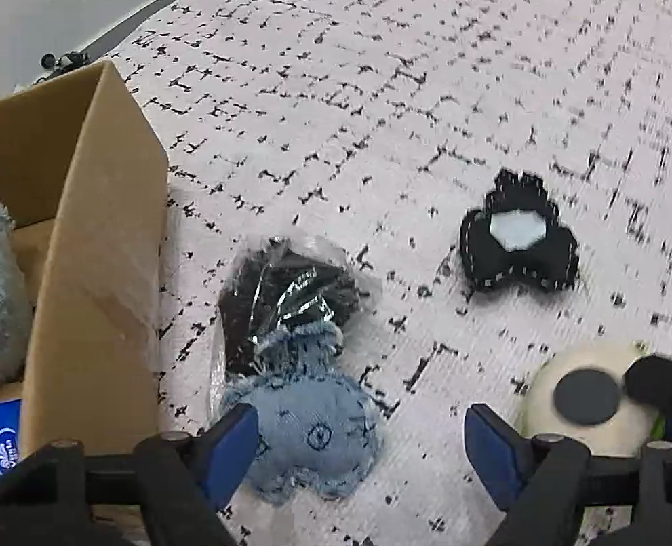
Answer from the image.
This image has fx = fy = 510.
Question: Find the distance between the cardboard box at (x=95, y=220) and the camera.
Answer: 6.8 inches.

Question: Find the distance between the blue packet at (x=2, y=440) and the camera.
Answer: 6.9 inches.

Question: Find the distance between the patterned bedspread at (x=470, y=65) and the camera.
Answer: 12.6 inches.

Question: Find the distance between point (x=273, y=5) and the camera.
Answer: 15.6 inches.

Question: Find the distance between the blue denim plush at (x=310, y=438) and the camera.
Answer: 6.7 inches.

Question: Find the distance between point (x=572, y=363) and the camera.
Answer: 6.4 inches.

